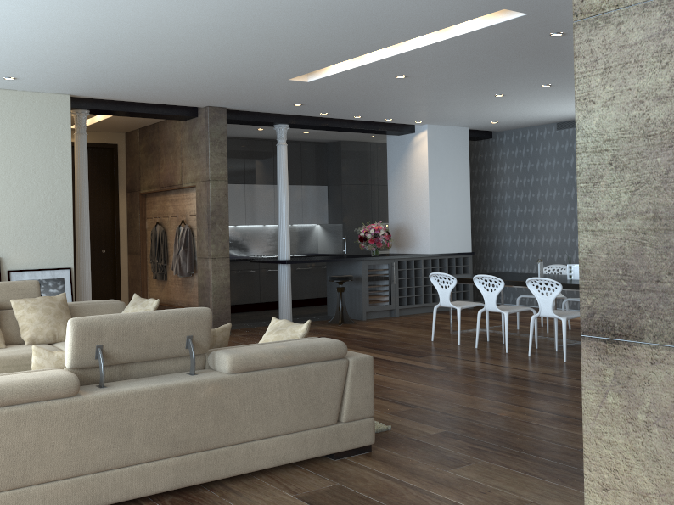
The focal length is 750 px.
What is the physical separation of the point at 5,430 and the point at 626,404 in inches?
102

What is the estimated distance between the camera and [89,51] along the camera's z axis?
21.5ft

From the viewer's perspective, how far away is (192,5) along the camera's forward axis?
533cm

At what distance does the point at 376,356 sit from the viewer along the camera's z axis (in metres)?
8.06

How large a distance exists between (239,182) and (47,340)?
262 inches

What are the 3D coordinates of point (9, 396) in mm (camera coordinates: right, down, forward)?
(-1476, 651, 3353)

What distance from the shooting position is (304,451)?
432cm

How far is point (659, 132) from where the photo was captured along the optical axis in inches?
87.1

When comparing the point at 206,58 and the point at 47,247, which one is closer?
the point at 206,58

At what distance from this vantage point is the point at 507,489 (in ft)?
13.0

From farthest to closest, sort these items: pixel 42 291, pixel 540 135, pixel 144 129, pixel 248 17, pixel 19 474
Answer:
1. pixel 540 135
2. pixel 144 129
3. pixel 42 291
4. pixel 248 17
5. pixel 19 474

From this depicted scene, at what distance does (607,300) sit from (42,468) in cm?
258

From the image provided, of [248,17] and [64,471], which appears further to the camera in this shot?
[248,17]

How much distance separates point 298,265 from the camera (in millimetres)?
13215

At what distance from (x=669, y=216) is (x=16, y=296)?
6066 millimetres

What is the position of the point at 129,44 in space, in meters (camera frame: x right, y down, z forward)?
(-1.79, -1.80, 6.37)

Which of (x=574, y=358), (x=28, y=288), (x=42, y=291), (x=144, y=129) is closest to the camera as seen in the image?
(x=28, y=288)

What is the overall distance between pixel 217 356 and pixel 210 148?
591 centimetres

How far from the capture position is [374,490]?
156 inches

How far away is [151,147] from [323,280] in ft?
13.4

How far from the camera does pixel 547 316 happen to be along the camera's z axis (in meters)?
7.76

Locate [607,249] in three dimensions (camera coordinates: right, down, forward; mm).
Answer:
(832, -9, 2364)

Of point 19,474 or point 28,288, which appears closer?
point 19,474
